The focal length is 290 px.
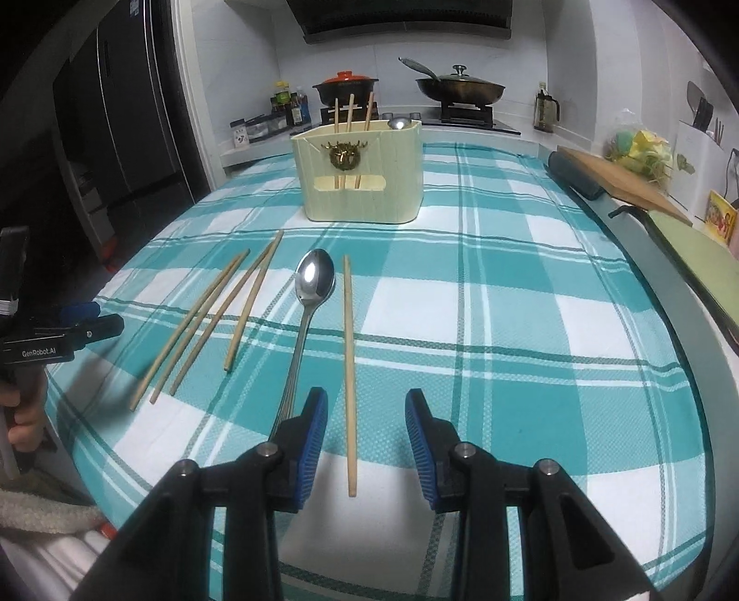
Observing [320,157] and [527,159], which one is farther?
[527,159]

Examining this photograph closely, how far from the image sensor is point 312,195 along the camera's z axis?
350 mm

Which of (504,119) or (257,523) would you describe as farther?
(504,119)

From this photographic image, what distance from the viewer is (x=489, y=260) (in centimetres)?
27.6

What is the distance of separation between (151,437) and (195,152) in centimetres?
95.1

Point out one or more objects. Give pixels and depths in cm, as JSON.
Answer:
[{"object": "checked cloth", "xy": [531, 324], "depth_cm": 20.9}, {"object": "spoon", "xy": [306, 315], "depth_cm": 24.4}, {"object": "cream utensil holder", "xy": [366, 175], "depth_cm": 30.9}]

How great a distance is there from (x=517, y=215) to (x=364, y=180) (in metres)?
0.222

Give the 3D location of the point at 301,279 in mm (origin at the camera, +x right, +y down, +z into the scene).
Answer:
(-58, -37, 257)

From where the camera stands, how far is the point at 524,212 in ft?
1.153

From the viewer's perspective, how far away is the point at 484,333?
0.210 meters

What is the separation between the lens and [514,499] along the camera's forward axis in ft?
0.193

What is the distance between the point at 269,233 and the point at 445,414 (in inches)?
13.06

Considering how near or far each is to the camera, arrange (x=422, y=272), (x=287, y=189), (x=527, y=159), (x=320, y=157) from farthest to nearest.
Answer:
(x=527, y=159) > (x=287, y=189) > (x=320, y=157) > (x=422, y=272)

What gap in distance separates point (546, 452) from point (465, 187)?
0.426 metres

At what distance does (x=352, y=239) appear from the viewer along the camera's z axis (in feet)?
1.080

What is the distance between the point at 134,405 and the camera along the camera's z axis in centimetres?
18.5

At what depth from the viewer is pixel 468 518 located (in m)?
0.050

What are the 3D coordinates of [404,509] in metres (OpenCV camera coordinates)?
(0.022, 0.103, 0.128)
